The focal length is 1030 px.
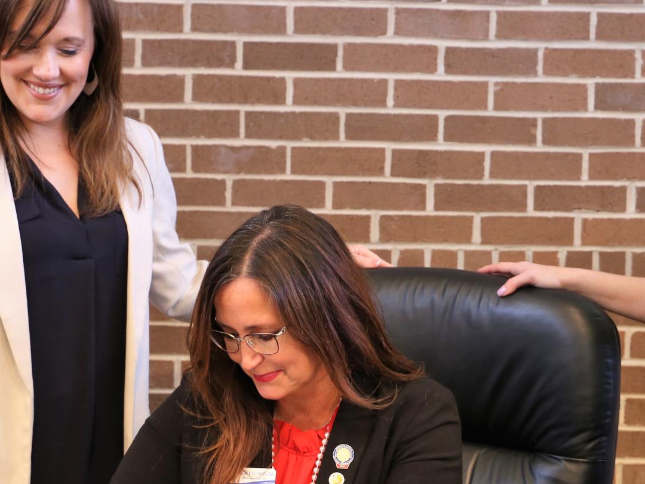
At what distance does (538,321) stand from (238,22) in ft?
4.07

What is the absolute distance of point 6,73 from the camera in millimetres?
1856

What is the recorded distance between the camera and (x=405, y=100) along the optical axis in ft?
8.73

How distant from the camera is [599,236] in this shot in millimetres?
2688

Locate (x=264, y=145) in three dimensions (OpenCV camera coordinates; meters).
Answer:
(-0.15, -0.25, 2.67)

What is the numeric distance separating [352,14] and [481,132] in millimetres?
445

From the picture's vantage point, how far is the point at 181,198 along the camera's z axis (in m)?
2.68

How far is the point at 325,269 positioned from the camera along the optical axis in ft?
4.97

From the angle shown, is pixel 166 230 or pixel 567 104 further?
pixel 567 104

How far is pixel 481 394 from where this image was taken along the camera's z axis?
71.6 inches

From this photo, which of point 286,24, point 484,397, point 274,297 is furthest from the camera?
point 286,24

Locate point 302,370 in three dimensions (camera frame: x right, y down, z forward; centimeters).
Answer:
(-3, 19, 153)

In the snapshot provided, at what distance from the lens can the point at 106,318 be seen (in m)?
1.92

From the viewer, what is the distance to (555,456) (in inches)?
70.2

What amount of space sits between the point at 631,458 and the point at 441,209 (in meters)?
0.84

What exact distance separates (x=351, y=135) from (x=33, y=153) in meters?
0.96

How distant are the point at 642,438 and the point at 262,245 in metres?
1.63

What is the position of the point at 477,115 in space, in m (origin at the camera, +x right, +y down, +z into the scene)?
(0.40, -0.32, 2.66)

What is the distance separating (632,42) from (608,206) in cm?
42

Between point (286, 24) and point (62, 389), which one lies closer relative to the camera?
point (62, 389)

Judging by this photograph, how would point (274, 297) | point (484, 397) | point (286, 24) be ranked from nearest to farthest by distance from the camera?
point (274, 297), point (484, 397), point (286, 24)

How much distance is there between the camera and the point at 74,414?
1.90 m

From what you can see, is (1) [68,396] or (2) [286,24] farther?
(2) [286,24]
